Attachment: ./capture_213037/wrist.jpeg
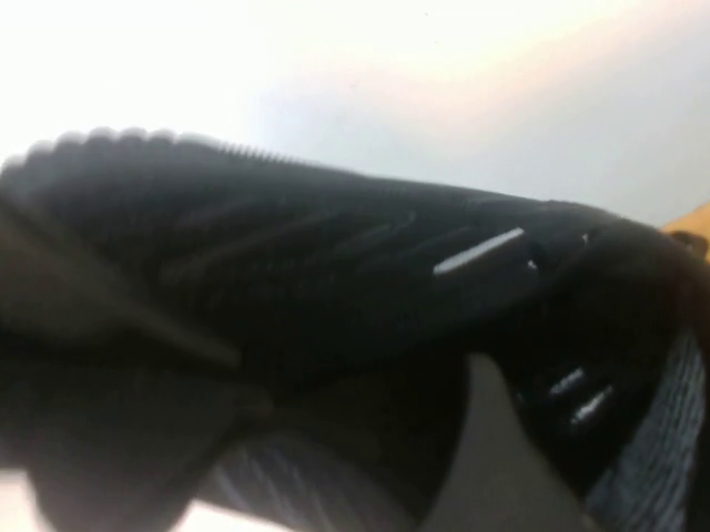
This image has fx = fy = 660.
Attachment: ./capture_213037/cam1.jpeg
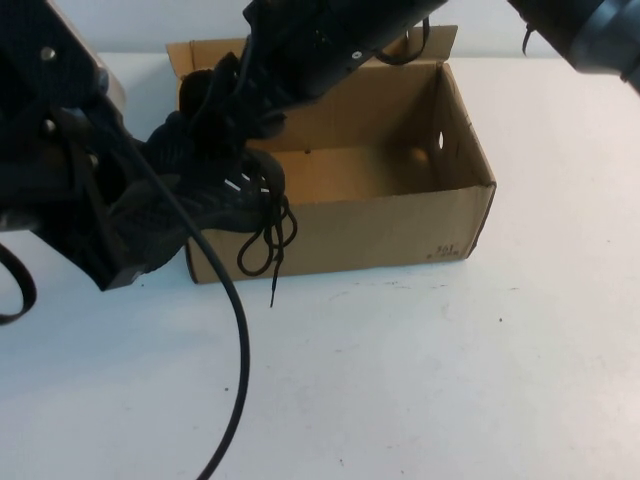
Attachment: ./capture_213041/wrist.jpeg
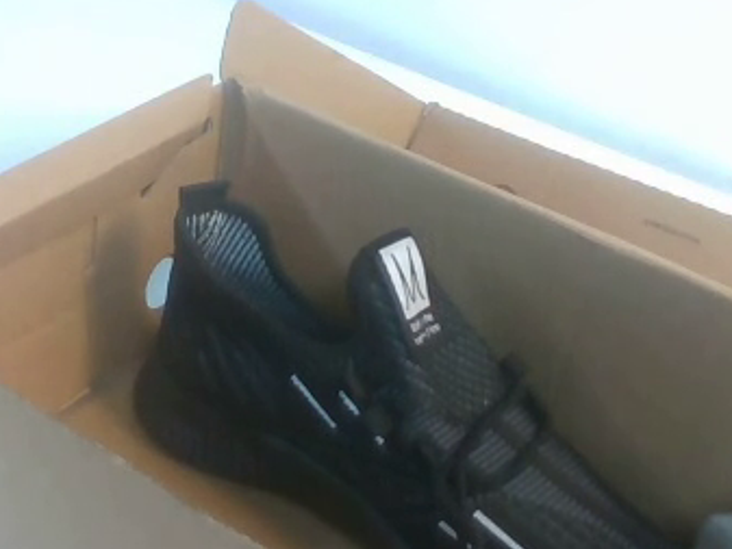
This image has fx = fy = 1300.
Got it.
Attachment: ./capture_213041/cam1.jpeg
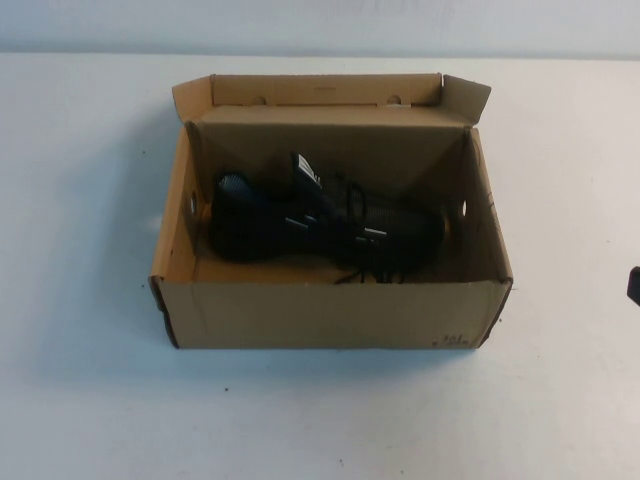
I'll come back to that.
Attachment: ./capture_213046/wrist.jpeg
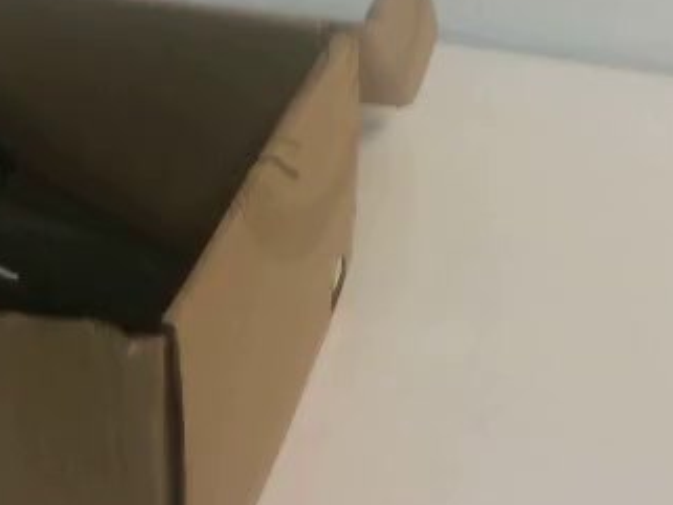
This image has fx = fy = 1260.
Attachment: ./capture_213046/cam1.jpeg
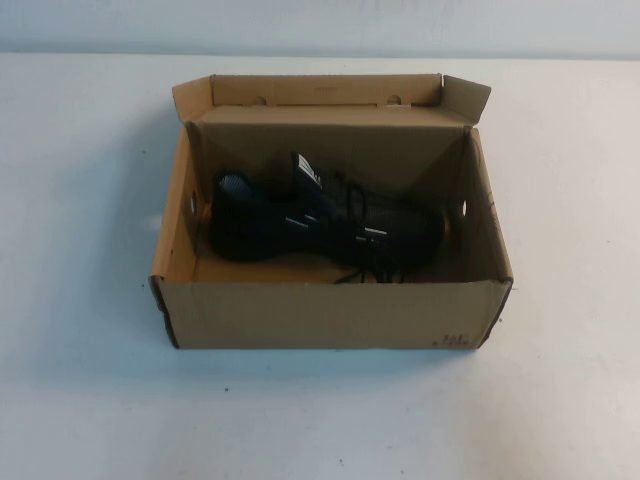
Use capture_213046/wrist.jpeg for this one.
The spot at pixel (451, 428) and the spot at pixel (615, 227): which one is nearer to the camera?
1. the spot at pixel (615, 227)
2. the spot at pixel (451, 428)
2. the spot at pixel (451, 428)
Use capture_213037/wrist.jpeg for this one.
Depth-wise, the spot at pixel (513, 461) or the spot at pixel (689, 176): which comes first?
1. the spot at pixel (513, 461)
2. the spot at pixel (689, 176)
1. the spot at pixel (513, 461)
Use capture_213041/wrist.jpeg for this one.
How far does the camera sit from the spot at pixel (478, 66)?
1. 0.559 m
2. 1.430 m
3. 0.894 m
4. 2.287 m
3. 0.894 m
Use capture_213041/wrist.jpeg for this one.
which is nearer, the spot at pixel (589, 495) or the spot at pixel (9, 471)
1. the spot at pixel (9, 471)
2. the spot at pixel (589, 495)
1. the spot at pixel (9, 471)
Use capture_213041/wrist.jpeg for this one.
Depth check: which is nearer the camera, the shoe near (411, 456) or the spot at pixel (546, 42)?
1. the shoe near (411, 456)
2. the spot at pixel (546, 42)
1. the shoe near (411, 456)
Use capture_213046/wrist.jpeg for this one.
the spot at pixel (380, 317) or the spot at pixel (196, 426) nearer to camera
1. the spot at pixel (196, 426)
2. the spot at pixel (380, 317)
1. the spot at pixel (196, 426)
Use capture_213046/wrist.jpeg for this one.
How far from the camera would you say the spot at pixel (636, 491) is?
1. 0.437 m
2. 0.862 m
1. 0.437 m
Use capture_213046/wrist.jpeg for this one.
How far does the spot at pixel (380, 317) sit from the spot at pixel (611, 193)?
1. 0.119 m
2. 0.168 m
2. 0.168 m
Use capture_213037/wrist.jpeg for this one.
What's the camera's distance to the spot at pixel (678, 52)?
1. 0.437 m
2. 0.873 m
1. 0.437 m
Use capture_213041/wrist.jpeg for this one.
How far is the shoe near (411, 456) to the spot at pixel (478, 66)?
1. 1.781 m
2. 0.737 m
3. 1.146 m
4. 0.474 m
4. 0.474 m
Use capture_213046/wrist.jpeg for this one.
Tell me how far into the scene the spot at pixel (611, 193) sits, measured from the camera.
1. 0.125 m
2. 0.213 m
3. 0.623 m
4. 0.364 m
3. 0.623 m
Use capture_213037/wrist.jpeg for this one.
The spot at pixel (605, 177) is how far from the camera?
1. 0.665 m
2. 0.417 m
2. 0.417 m
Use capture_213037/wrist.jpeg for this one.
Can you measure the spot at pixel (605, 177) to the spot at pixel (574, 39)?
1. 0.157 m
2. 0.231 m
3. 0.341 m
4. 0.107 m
4. 0.107 m
